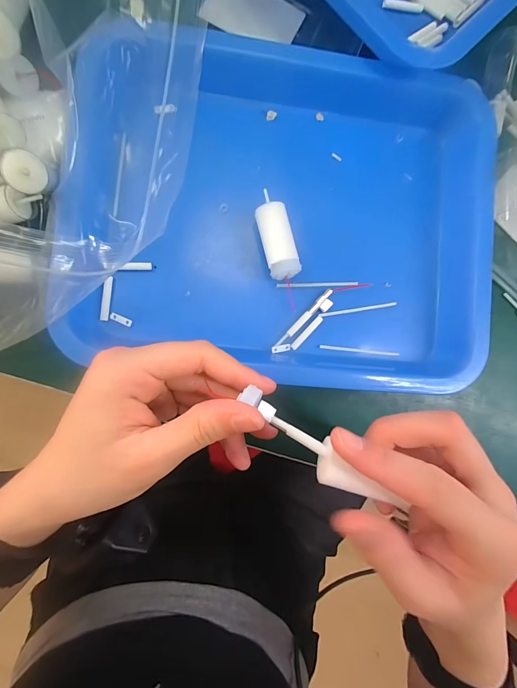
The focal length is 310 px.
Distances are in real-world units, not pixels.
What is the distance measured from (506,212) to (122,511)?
1.400 feet

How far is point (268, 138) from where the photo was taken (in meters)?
0.232

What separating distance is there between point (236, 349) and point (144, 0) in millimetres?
228

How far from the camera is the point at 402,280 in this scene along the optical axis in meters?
0.233

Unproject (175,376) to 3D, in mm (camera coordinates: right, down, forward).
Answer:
(-39, 15, 145)

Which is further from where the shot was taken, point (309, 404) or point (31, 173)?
point (309, 404)

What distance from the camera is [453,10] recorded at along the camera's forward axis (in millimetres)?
234

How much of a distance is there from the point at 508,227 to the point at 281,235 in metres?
0.189

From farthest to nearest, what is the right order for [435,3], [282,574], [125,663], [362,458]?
[282,574] > [125,663] > [435,3] > [362,458]

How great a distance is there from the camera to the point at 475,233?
217mm

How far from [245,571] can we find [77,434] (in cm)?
26.5

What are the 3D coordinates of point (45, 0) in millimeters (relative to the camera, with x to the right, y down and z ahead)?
(-116, -187, 169)

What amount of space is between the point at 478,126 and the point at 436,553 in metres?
0.272

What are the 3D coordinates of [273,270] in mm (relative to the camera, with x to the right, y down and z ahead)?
(11, -51, 212)

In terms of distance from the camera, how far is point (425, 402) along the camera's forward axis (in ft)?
0.771

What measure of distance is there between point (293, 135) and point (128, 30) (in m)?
0.121

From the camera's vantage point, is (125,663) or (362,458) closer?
(362,458)

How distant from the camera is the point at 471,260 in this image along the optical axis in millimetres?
218

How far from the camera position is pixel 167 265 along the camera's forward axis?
0.713 ft

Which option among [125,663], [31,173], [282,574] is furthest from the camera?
[282,574]

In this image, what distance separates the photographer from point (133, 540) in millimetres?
298

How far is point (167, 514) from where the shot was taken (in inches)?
12.42

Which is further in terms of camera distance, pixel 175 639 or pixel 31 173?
pixel 175 639
